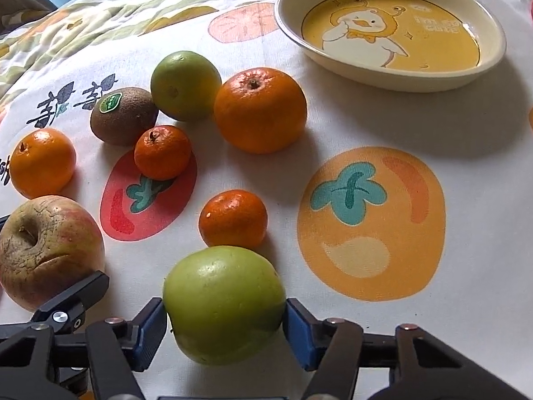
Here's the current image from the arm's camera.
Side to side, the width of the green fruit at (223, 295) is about 0.046m.
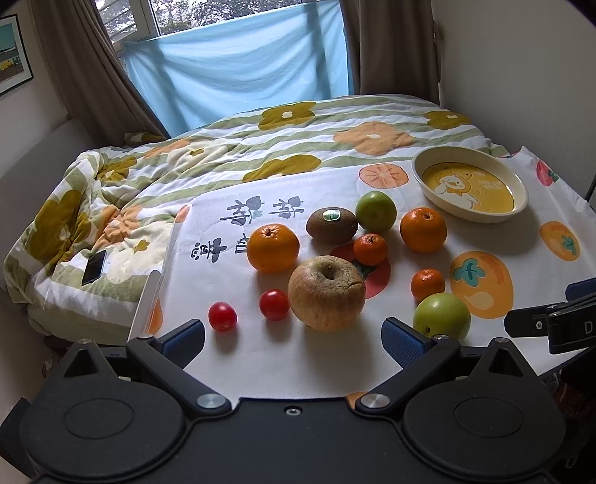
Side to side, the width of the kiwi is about 0.061m.
